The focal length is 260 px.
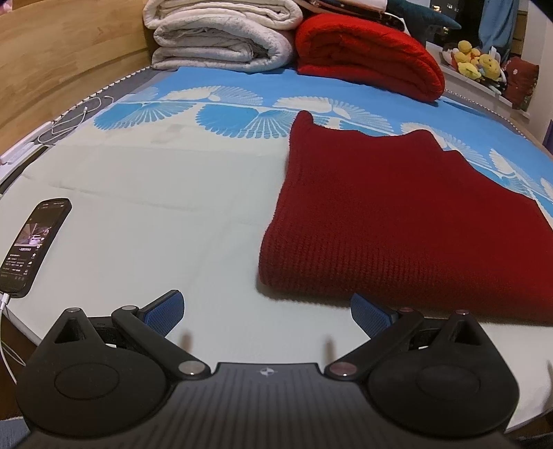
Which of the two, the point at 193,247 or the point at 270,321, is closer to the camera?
the point at 270,321

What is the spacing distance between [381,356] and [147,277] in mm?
222

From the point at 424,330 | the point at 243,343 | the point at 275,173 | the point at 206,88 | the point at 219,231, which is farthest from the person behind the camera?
the point at 206,88

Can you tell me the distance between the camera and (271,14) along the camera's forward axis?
66.8 centimetres

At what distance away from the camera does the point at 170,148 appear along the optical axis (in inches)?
15.39

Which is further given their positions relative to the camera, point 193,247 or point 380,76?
point 380,76

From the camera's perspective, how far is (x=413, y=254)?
0.686ft

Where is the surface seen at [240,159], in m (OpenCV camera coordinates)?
(-0.043, -0.108, 0.372)

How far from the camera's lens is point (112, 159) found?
36.9 cm

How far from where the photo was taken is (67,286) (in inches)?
8.25

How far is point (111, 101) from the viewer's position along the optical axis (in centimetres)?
58.9

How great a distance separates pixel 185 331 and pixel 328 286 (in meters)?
0.125

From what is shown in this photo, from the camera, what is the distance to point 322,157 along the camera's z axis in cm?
30.4

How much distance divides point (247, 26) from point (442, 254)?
868 mm

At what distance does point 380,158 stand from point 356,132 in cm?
7.7

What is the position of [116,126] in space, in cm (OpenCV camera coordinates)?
(-33.3, -23.0, 45.8)

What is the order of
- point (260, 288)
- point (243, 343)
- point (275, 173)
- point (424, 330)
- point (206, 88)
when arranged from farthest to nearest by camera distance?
point (206, 88) → point (275, 173) → point (260, 288) → point (243, 343) → point (424, 330)

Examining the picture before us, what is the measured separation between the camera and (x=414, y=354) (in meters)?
0.061

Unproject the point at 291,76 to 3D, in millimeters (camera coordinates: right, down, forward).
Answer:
(74, -536, 771)

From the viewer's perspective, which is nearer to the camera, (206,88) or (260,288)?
(260,288)

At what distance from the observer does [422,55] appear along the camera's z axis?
625mm

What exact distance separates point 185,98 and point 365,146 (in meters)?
0.468

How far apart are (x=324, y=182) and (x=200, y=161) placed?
0.195m
